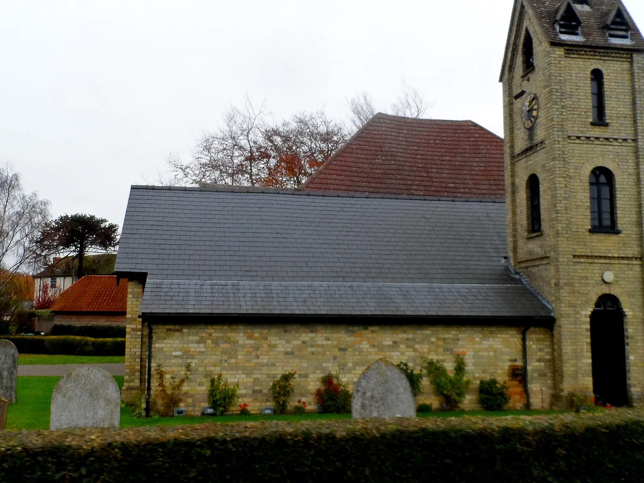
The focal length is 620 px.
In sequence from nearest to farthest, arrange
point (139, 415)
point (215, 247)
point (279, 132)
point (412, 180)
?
point (139, 415)
point (215, 247)
point (412, 180)
point (279, 132)

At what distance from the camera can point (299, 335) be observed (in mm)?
15395

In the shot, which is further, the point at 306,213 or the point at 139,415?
the point at 306,213

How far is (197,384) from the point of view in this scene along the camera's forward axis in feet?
48.3

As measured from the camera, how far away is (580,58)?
17120 mm

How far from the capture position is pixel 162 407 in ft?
46.8

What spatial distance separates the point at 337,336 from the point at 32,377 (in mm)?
12844

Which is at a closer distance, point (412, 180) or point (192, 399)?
point (192, 399)

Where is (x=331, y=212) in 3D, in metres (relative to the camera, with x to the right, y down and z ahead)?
(0.30, -0.93, 20.02)

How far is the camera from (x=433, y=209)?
69.2 feet

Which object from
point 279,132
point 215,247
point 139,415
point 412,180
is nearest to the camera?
point 139,415

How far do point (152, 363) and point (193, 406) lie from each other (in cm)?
139

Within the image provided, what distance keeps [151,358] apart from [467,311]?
803 centimetres

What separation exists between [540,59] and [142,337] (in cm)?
1294

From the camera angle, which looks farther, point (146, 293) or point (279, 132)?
point (279, 132)

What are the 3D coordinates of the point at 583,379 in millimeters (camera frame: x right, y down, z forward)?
(6617, 3513, 16105)

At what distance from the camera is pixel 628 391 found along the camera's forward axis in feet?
53.0

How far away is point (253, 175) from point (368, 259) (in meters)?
25.6

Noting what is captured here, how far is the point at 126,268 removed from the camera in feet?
52.7

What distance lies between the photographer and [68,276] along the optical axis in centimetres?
6780

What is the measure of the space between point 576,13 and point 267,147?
91.8 ft

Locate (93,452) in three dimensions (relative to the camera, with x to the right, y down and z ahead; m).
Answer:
(-2.11, 1.95, 5.68)

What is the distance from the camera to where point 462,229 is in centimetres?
2034
